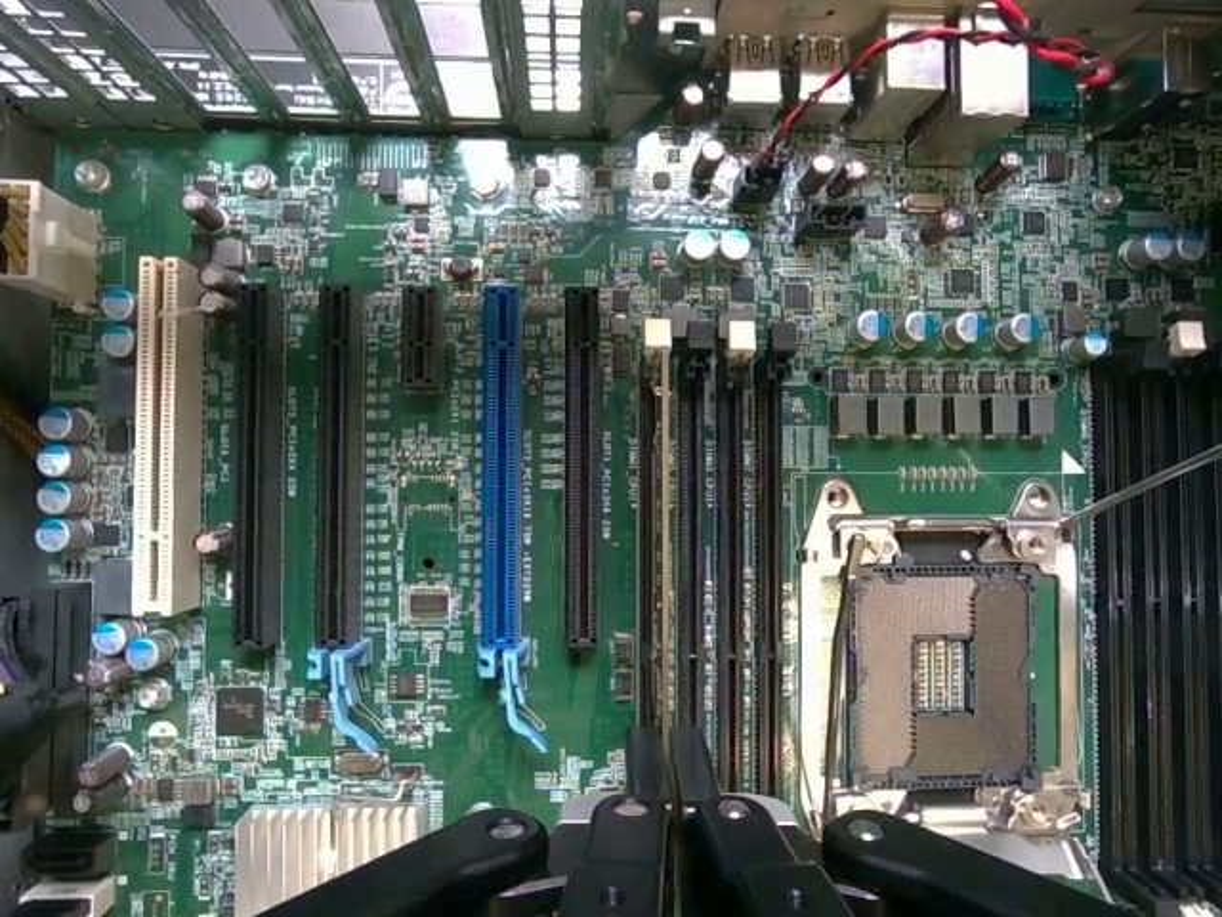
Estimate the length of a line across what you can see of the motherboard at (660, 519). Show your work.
Real size: about 26.3 cm
Edges: (42, 526), (1060, 516)
Size in the image = sqrt((1060 - 42)^2 + (526 - 516)^2) = 1018 px
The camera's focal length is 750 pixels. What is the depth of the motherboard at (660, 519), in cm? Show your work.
Depth = focal length * real size / size in the image = 750 * 26.3 / 1018 = 19.4 cm
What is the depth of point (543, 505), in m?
0.197
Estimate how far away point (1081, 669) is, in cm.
20.3
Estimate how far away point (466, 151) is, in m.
0.199
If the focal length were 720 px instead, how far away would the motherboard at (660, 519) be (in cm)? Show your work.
Depth = focal length * real size / size in the image = 720 * 26.3 / 1018 = 18.6 cm
